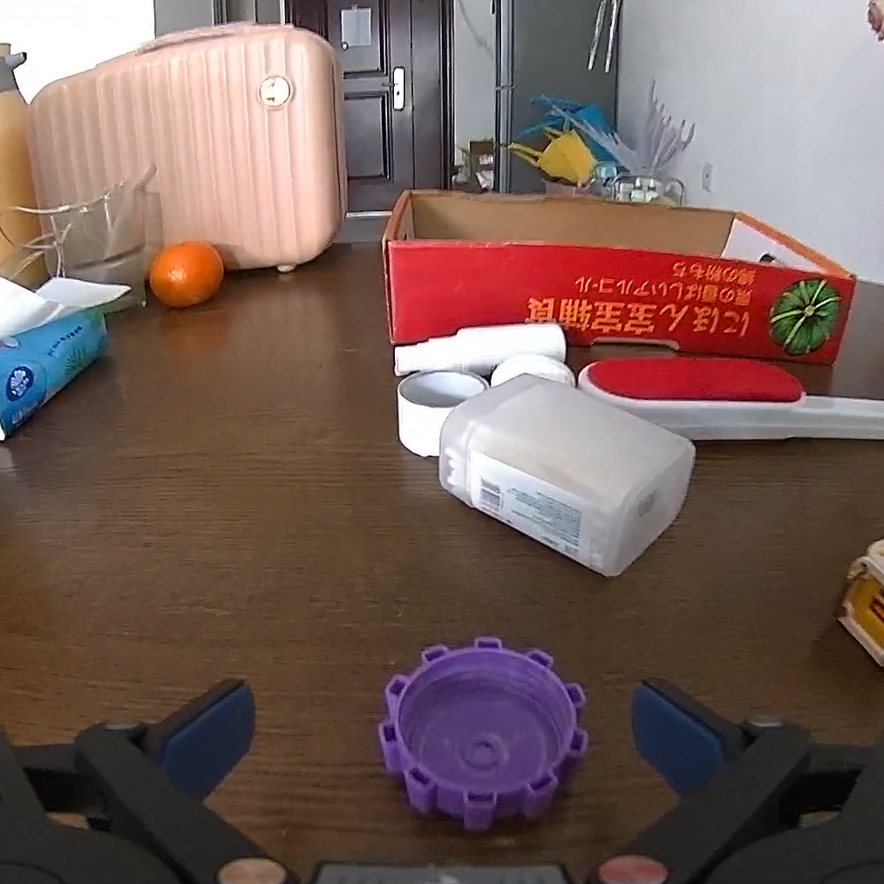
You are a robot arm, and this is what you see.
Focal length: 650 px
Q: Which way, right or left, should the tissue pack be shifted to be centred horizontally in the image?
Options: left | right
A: right
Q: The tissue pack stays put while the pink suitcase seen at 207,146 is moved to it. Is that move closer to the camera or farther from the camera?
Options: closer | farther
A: closer
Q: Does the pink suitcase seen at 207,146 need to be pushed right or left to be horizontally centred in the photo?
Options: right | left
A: right
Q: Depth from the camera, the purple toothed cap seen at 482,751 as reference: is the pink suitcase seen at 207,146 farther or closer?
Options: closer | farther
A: farther
